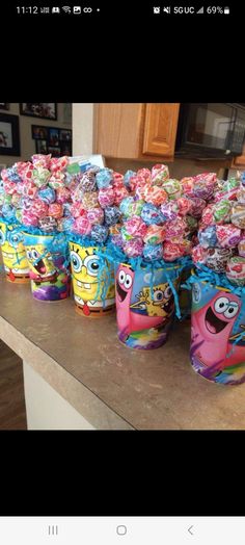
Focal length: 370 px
The range from the camera to the framed photo on wall at (39, 109) is 3.09 meters.
Along its longest axis, the framed photo on wall at (39, 109) measures 0.30 meters.
The scene depth at the wooden cabinet at (136, 130) is 1.95 meters.
